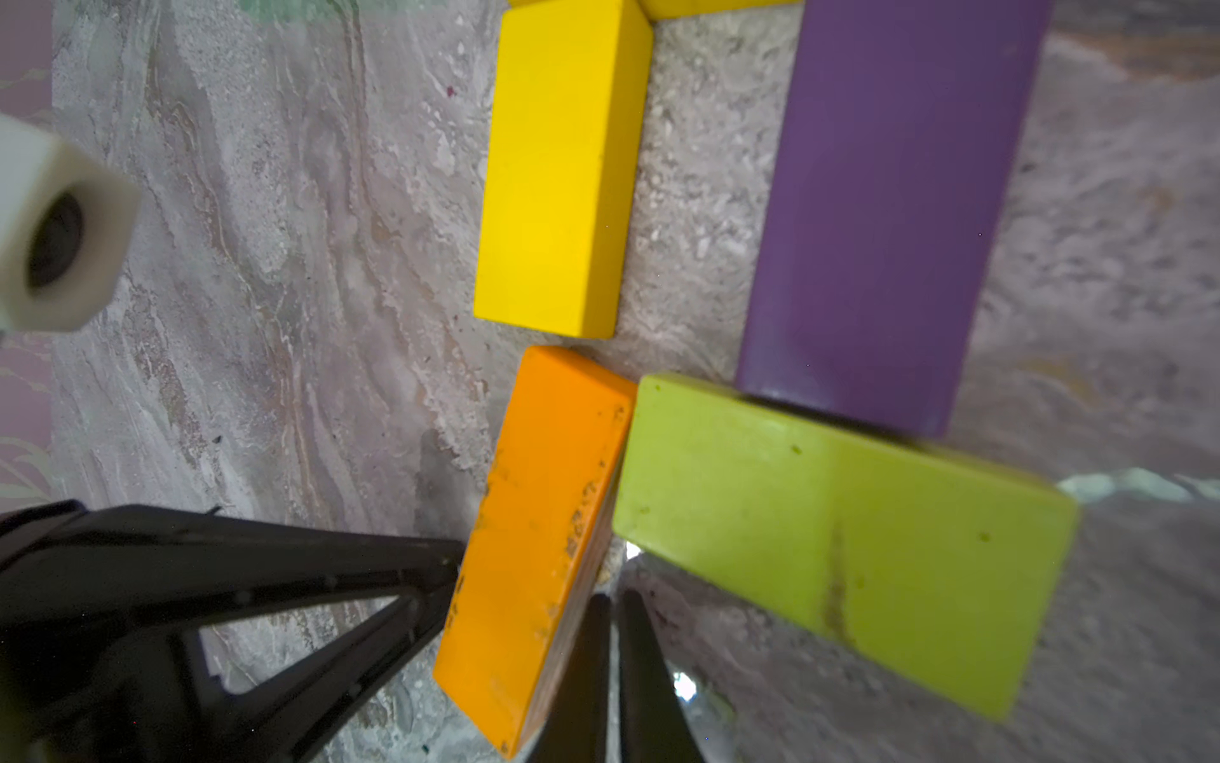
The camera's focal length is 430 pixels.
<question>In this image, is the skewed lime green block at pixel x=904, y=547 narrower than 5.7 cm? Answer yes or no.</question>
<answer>yes</answer>
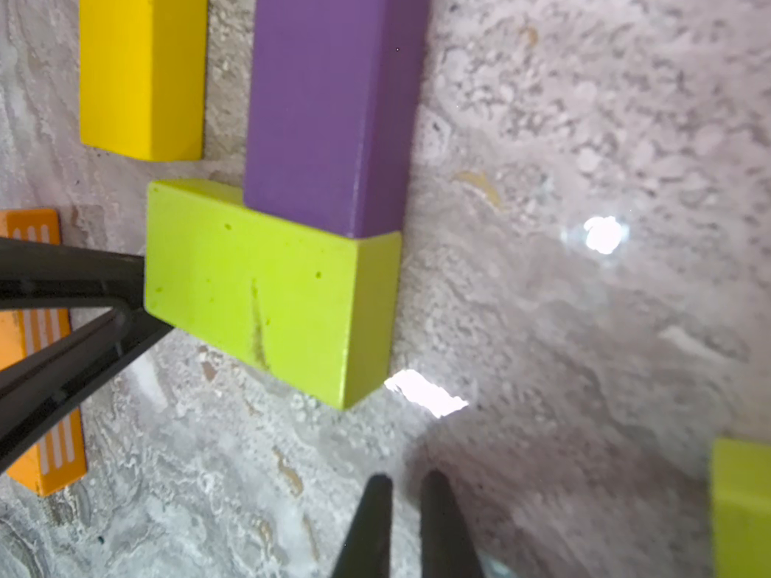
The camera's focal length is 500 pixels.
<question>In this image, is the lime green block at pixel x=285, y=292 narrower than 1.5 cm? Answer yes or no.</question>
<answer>no</answer>
